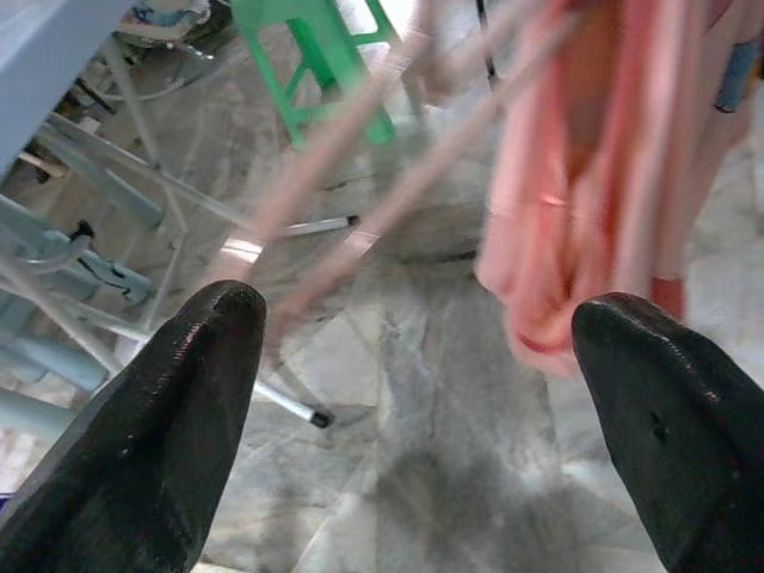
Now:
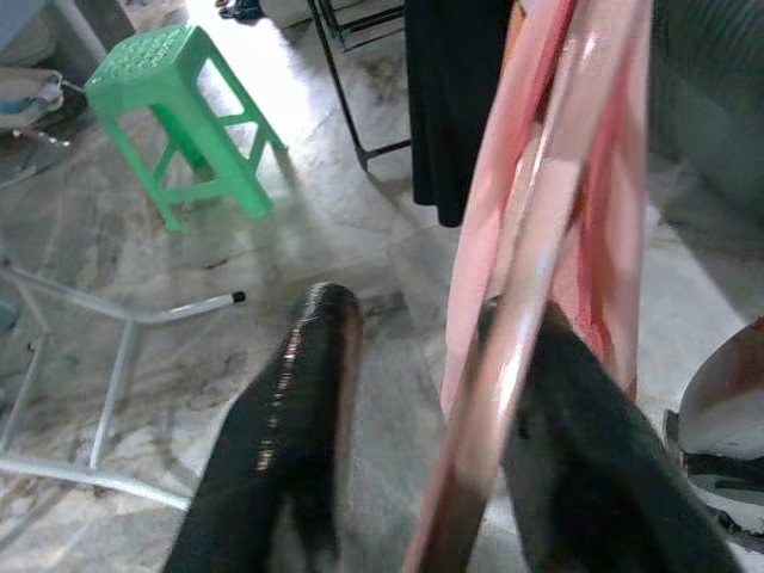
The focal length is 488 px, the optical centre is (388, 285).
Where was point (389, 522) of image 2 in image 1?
[472, 457]
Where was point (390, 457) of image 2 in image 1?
[482, 398]
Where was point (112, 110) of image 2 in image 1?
[253, 24]
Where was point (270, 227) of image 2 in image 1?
[390, 154]
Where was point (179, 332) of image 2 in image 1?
[296, 248]
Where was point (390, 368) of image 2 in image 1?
[494, 311]
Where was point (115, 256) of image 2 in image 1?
[245, 169]
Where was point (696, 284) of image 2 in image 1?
out of view
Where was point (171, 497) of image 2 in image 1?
[276, 394]
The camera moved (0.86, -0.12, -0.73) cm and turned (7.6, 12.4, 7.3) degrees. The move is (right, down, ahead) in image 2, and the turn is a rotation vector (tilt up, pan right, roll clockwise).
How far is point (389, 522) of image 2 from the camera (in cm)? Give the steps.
In image 1: (472, 457)
Lens distortion: small
Corrected for the turn = (472, 457) rotated by (-7.6, -12.4, -7.3) degrees = (394, 524)
Disparity in x = 394 - 389 = 5 px, too small to triangulate
Estimated depth ≈ 80.9 cm
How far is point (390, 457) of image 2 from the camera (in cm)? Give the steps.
In image 1: (482, 398)
Lens distortion: small
Corrected for the turn = (482, 398) rotated by (-7.6, -12.4, -7.3) degrees = (395, 459)
Disparity in x = 395 - 390 = 5 px, too small to triangulate
Estimated depth ≈ 86.9 cm
